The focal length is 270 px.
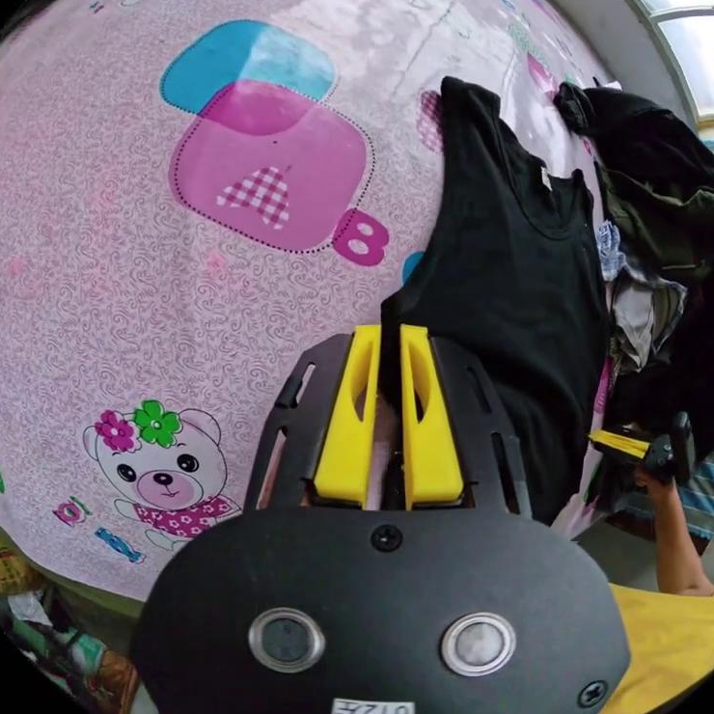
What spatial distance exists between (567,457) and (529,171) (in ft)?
1.71

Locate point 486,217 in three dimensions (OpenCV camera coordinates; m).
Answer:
(0.135, -0.144, 0.238)

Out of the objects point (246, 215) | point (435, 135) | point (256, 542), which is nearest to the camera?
point (256, 542)

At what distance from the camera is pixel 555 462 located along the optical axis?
402 millimetres

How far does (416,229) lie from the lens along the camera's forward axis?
0.22 metres

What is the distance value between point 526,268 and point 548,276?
5.8 cm

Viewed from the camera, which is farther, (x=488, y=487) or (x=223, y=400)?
(x=223, y=400)

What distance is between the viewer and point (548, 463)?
0.39 m

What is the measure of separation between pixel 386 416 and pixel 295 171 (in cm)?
21.5

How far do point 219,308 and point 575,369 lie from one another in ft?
1.65

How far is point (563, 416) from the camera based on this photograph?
1.214ft

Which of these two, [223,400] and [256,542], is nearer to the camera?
[256,542]

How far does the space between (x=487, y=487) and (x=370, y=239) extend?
19.8 cm

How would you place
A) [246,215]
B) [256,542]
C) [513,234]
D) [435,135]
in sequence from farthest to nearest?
[513,234] > [435,135] > [246,215] > [256,542]

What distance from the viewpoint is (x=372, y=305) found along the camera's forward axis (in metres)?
0.22

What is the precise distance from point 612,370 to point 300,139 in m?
0.76

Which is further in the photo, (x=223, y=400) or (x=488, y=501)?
(x=223, y=400)

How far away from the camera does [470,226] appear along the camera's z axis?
23.3 centimetres

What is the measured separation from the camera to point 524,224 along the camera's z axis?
0.27 metres

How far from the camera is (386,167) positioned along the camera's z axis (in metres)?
0.20

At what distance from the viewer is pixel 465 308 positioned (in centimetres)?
24.1

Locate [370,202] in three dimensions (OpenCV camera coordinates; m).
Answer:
(0.010, -0.128, 0.202)

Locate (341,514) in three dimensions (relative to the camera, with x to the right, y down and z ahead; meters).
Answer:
(-0.004, 0.035, 0.055)
